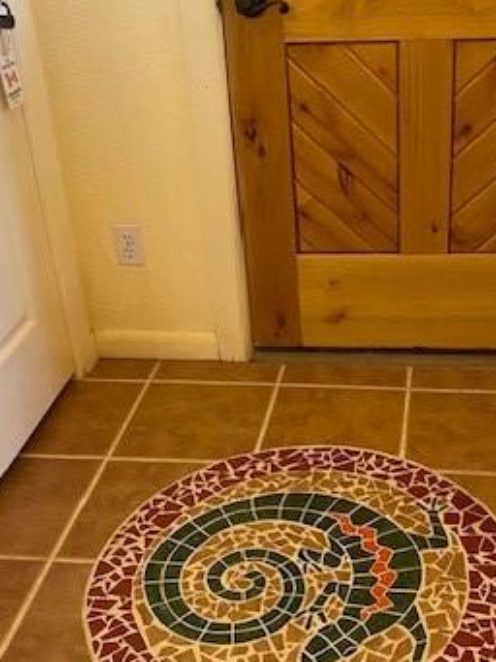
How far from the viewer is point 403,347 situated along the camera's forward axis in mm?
2536

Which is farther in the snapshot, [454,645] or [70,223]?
[70,223]

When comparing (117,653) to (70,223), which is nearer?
(117,653)

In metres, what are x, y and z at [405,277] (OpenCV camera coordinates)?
(0.40, -0.14, 2.43)

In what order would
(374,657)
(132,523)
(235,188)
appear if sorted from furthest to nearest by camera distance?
(235,188) > (132,523) > (374,657)

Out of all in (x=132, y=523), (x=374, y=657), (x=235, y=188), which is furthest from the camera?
(x=235, y=188)

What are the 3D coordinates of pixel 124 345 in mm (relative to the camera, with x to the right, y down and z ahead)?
(-337, 41, 2679)

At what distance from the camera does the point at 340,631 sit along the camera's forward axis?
5.58 ft

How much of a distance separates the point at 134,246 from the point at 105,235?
0.27 ft

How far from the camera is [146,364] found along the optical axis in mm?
2654

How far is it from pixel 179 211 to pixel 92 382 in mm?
517

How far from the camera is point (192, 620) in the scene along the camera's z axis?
5.78ft

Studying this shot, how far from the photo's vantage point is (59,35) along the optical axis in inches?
92.1

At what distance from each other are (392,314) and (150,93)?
819 mm

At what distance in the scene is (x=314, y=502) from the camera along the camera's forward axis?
2.03 meters

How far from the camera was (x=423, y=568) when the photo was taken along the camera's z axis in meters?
1.83

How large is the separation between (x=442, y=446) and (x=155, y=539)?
2.25 ft

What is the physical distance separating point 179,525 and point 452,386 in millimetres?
819

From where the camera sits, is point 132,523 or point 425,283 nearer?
point 132,523

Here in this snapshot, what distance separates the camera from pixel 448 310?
246 cm

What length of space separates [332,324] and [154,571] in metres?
0.91

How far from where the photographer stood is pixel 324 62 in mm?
2239

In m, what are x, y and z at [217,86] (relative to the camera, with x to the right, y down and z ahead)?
(-0.07, -0.58, 2.29)
